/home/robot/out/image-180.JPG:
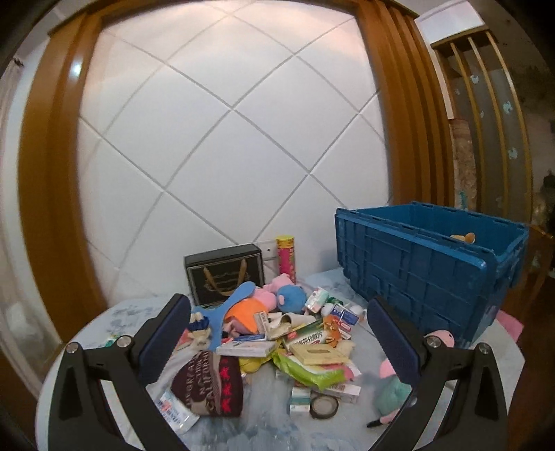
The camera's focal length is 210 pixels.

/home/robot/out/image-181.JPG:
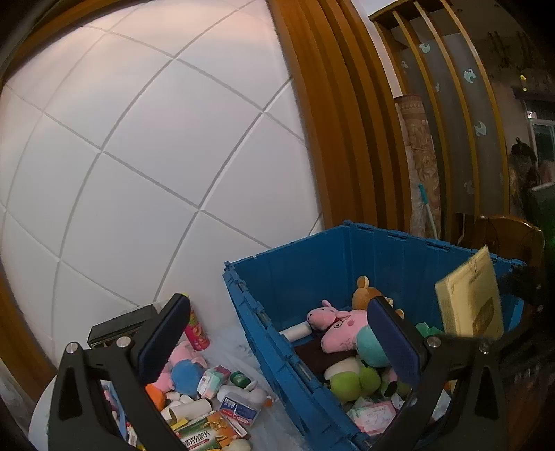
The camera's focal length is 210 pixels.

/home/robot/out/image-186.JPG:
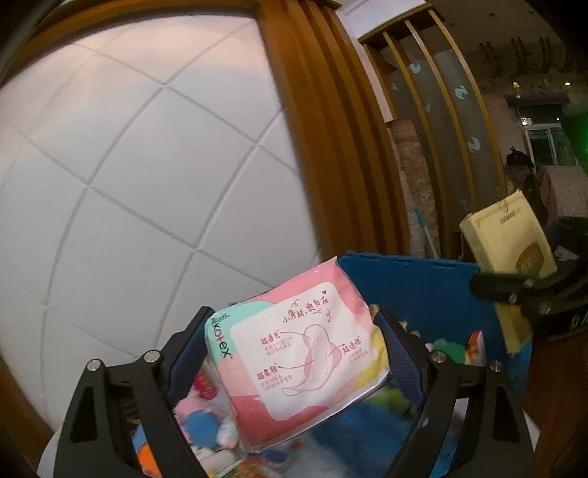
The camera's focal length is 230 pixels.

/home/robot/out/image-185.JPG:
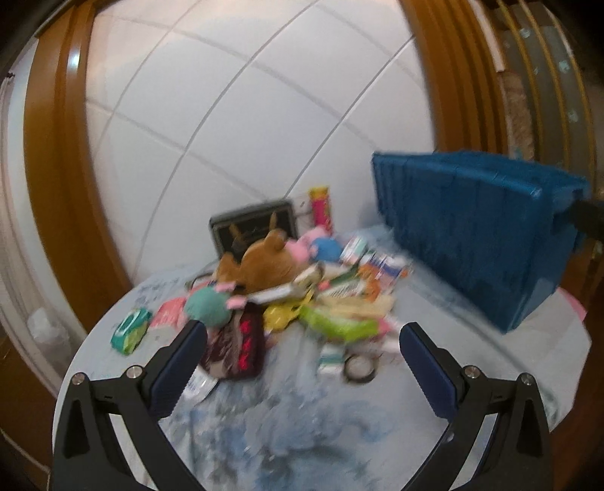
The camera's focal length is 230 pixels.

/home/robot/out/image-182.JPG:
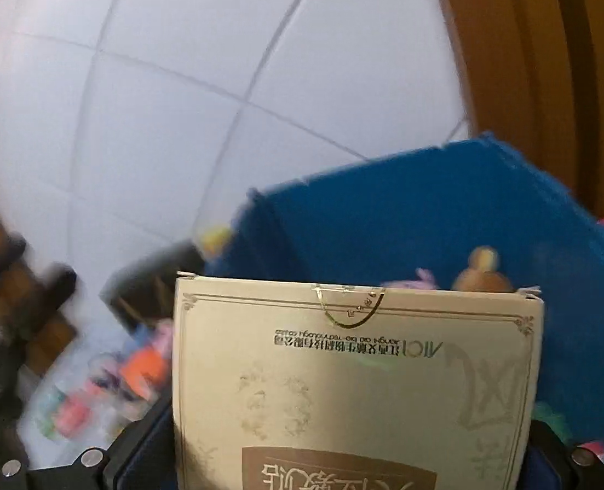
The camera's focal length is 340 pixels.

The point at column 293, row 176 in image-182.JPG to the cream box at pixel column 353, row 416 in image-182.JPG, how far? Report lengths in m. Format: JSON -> {"estimate_m": 0.735}
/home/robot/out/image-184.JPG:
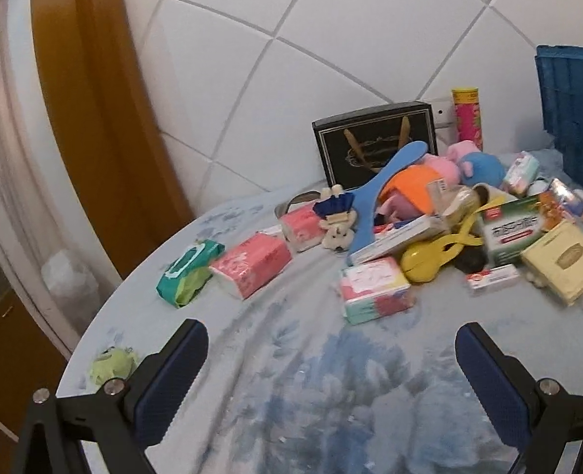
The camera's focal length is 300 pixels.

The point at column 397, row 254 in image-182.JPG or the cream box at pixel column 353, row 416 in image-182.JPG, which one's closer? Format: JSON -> {"estimate": "cream box at pixel column 353, row 416 in image-182.JPG"}
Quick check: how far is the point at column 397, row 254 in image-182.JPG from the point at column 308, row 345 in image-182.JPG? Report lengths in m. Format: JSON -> {"estimate_m": 0.565}
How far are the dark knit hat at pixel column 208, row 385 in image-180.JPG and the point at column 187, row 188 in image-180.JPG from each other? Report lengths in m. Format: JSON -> {"estimate_m": 0.690}
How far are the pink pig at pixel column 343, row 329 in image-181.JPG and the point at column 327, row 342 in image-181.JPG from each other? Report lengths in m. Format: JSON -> {"estimate_m": 0.044}
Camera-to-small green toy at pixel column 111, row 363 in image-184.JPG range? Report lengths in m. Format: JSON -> {"estimate_m": 0.362}
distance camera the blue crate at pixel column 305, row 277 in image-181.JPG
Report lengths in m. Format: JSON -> {"estimate_m": 0.638}
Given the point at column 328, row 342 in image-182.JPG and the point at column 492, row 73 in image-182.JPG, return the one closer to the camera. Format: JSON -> {"estimate": "point at column 328, row 342 in image-182.JPG"}
